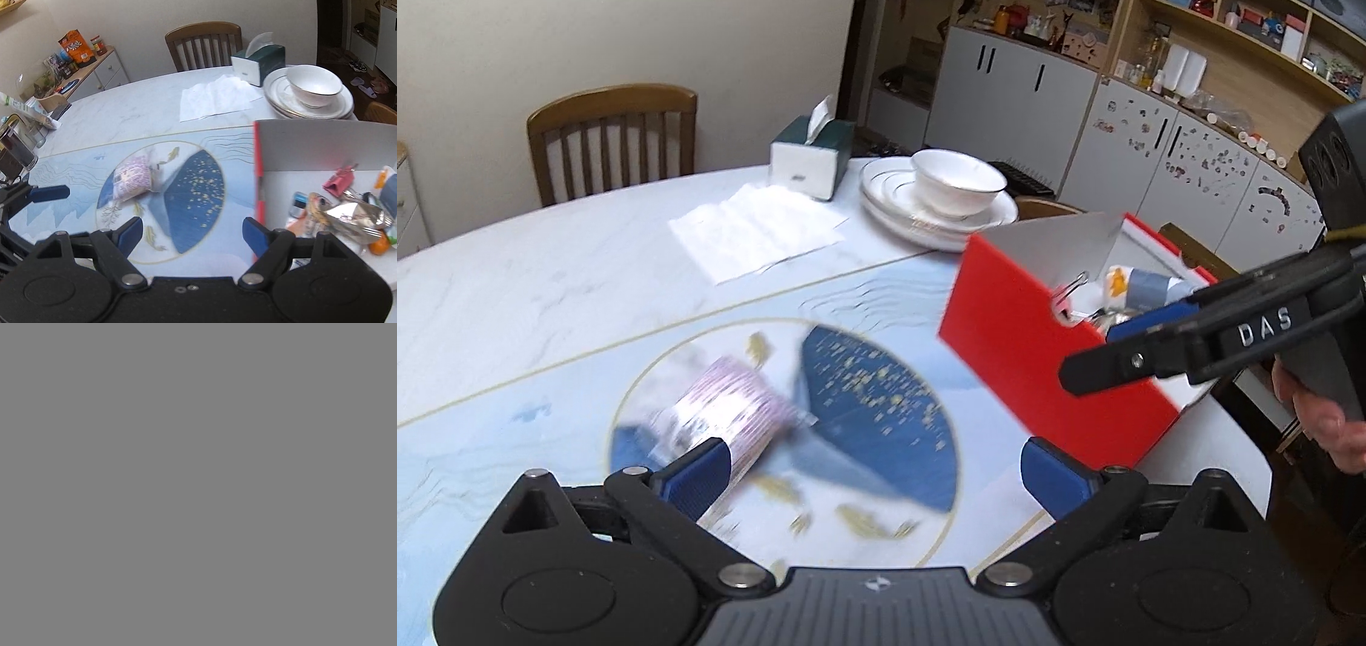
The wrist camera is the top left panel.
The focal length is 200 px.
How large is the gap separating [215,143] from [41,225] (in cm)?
44.3

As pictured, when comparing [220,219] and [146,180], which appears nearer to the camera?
[220,219]

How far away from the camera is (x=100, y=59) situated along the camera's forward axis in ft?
3.322

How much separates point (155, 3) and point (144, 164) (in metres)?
1.088

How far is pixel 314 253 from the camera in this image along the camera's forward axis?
6.4 centimetres

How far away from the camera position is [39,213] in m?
0.382

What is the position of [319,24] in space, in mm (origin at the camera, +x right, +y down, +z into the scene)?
(1666, -1904, 1947)

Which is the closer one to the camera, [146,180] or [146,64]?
[146,180]

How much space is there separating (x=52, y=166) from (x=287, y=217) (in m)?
0.606

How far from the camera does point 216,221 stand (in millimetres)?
293

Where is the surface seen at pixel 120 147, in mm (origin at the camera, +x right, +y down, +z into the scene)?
(-183, -35, 454)

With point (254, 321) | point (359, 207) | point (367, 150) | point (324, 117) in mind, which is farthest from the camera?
point (324, 117)

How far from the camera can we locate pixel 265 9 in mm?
882

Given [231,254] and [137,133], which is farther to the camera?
[137,133]

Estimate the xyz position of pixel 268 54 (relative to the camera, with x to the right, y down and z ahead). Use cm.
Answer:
(18.0, -27.3, 44.9)

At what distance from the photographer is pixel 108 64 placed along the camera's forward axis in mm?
1084

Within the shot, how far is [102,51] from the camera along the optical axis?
3.506 ft

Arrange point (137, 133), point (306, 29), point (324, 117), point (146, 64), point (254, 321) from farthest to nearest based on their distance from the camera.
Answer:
point (146, 64), point (306, 29), point (137, 133), point (324, 117), point (254, 321)

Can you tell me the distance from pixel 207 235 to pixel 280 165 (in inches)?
6.17

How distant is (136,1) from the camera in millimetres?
884

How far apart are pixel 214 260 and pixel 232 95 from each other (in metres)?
0.378

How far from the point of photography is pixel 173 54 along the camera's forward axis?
3.770ft

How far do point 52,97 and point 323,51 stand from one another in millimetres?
3024
